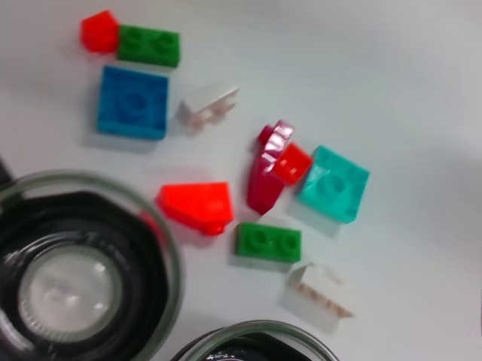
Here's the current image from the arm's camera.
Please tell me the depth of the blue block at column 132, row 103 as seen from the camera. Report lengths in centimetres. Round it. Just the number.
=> 22
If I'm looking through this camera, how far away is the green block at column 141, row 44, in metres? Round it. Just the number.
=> 0.23
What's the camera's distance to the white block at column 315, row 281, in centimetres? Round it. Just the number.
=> 22
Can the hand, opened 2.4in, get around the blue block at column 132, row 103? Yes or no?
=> yes
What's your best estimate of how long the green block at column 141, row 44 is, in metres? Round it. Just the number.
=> 0.03
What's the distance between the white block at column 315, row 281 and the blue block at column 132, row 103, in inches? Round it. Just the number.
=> 5
